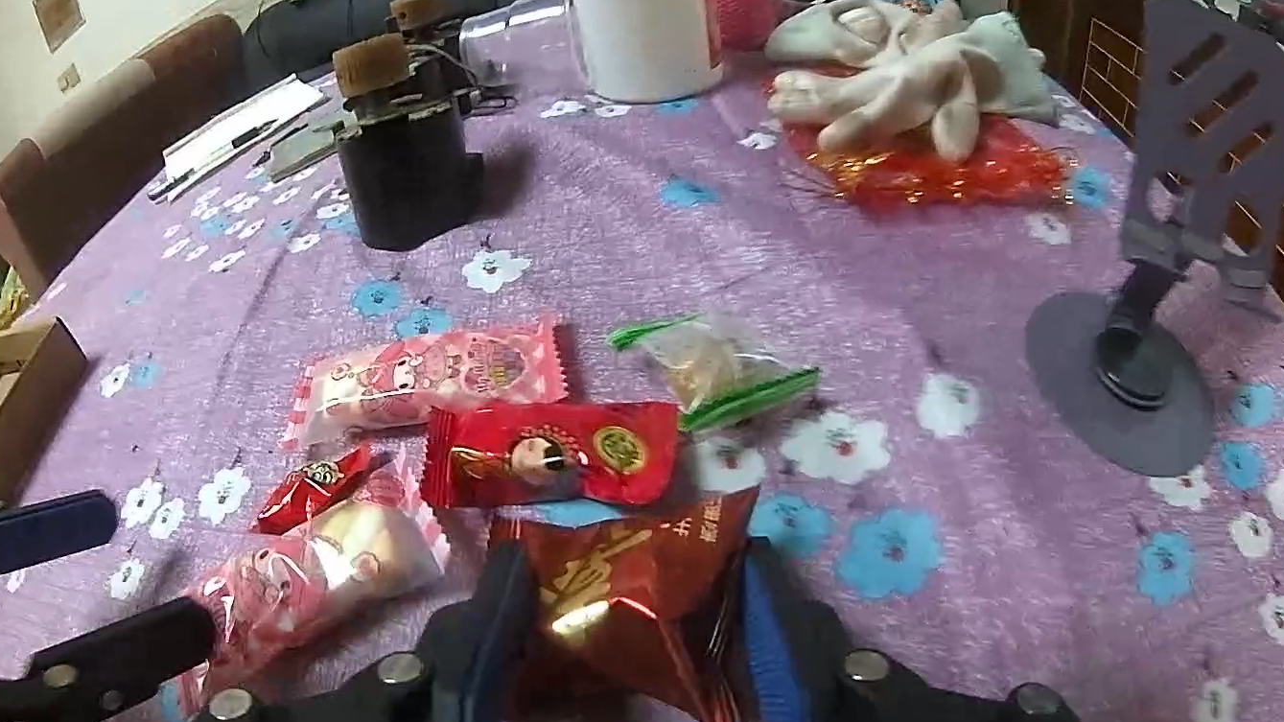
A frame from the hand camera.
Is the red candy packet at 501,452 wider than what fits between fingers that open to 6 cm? no
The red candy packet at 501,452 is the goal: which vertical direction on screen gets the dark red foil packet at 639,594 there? up
